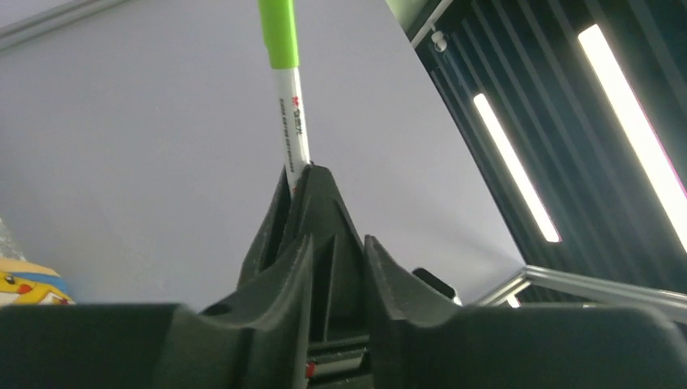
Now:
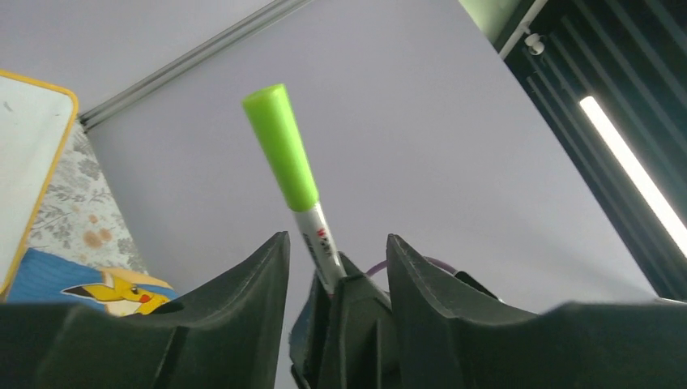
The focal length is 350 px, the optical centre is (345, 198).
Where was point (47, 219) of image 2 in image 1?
out of view
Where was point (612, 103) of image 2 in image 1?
[498, 102]
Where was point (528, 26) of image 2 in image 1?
[434, 23]
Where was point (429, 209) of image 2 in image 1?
[346, 190]
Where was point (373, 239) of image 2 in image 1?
hidden
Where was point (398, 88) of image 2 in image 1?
[319, 70]
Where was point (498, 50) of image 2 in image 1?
[410, 39]
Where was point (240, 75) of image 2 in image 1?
[145, 37]
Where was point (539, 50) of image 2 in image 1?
[442, 47]
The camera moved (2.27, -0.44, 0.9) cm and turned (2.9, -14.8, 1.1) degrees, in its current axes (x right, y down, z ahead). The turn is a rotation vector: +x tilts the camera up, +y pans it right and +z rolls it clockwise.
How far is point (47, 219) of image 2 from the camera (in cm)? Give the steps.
Same point in image 1: out of view, so can't triangulate
Estimated depth ≈ 59.0 cm
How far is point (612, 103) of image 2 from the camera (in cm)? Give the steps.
Same point in image 1: (498, 102)
Lens distortion: small
With the camera's turn undone = (498, 102) rotated by (-2.9, 14.8, -1.1) degrees = (617, 102)
Parallax in x = 617 - 612 = 5 px, too small to triangulate
Estimated depth ≈ 196.6 cm
